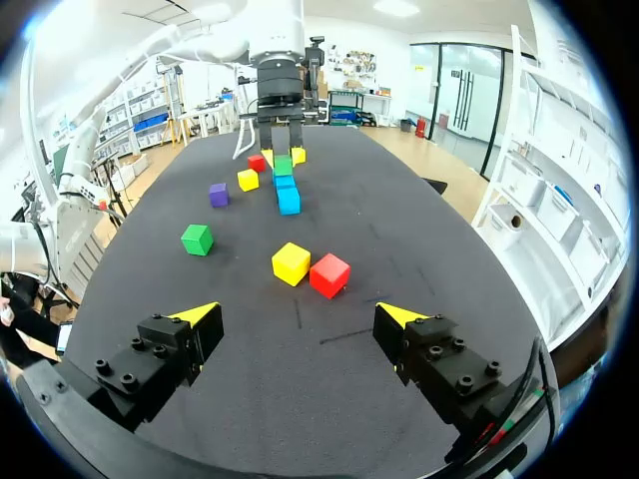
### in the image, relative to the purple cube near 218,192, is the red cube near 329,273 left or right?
right

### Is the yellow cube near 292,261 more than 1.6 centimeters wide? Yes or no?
yes

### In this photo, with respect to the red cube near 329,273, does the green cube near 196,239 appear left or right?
left

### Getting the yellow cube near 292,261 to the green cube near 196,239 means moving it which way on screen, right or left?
left

